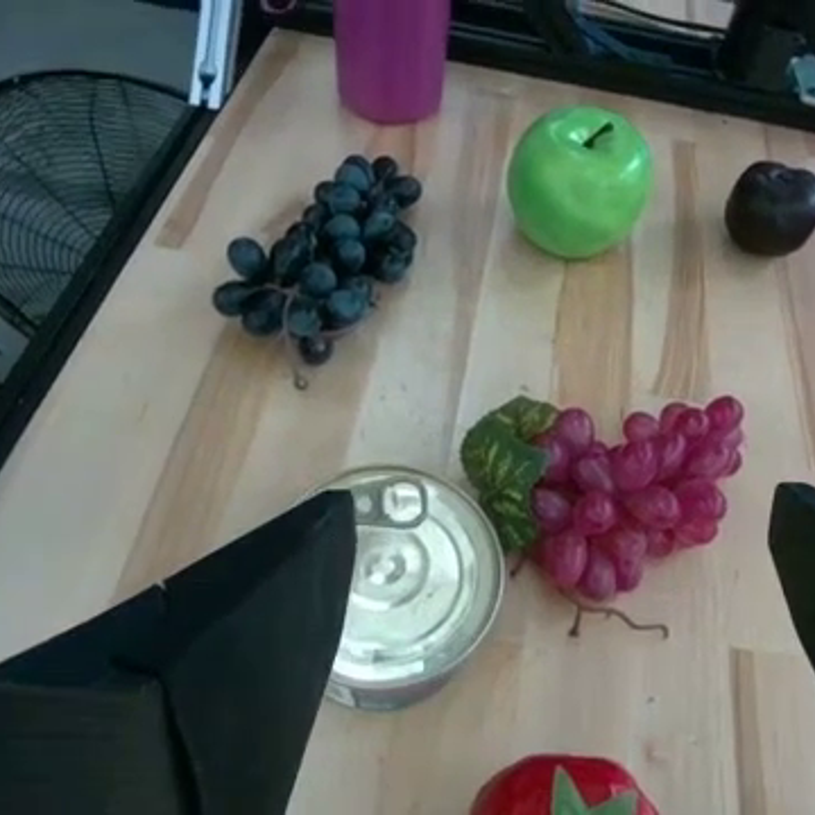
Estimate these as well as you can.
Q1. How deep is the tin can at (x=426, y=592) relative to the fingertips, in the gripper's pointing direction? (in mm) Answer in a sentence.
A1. Looking down the gripper's axis, the fingertips are behind the tin can at (x=426, y=592) by 131 millimetres.

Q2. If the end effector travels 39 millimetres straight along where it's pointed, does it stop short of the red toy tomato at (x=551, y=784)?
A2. yep

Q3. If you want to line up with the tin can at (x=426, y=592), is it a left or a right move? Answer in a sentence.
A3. The tin can at (x=426, y=592) lies to the gripper's left.

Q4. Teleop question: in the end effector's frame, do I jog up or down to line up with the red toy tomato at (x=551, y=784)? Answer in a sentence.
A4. To aim directly at the red toy tomato at (x=551, y=784), the end effector must shift, in its own frame, down.

